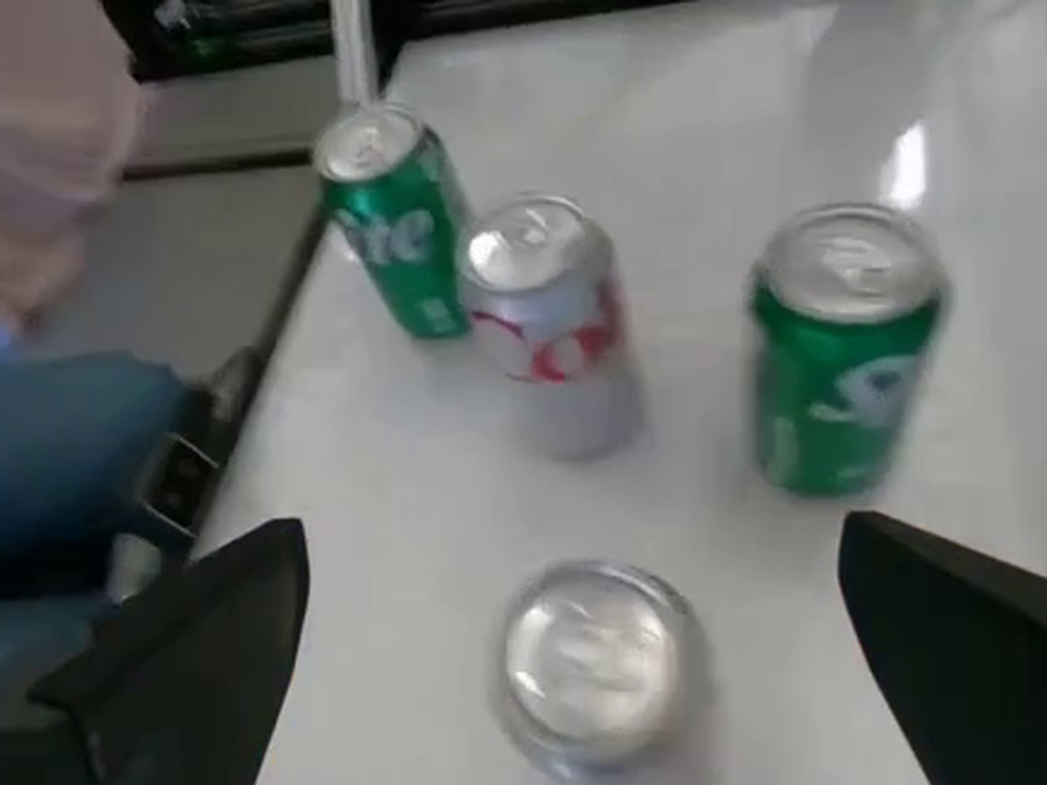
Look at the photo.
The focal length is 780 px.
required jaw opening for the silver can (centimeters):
5.6
